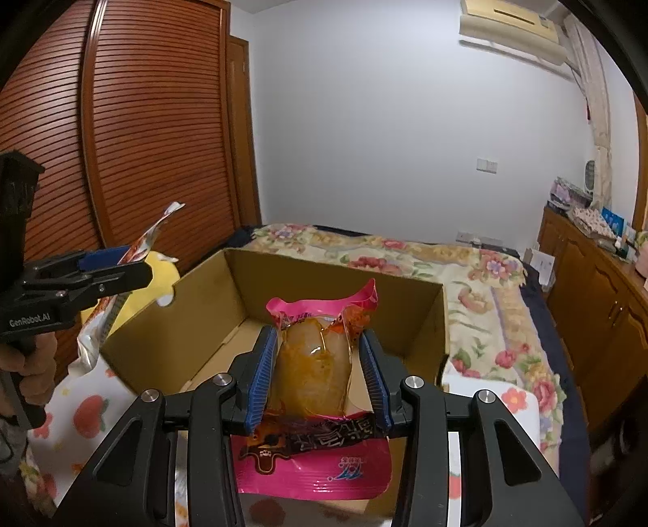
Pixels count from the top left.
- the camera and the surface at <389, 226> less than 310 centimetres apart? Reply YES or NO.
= YES
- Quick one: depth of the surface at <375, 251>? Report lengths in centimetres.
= 117.0
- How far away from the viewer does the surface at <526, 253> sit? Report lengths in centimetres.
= 139.1
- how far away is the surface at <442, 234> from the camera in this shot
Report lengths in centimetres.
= 183.3
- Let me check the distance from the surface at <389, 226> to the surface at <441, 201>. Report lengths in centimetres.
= 49.0
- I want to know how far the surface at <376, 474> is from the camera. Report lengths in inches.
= 2.7
